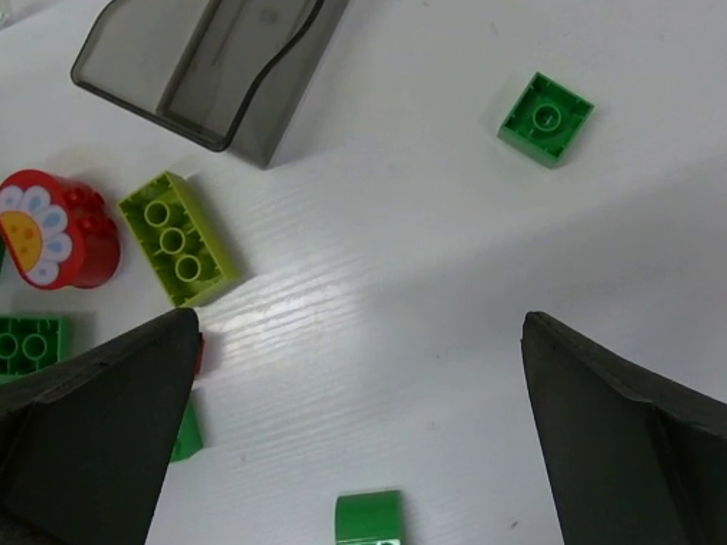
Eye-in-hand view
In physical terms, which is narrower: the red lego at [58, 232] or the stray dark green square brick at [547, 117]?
The stray dark green square brick
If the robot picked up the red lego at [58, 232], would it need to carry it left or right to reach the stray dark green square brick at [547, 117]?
Right
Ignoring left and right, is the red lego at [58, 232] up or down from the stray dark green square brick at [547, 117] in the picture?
Down
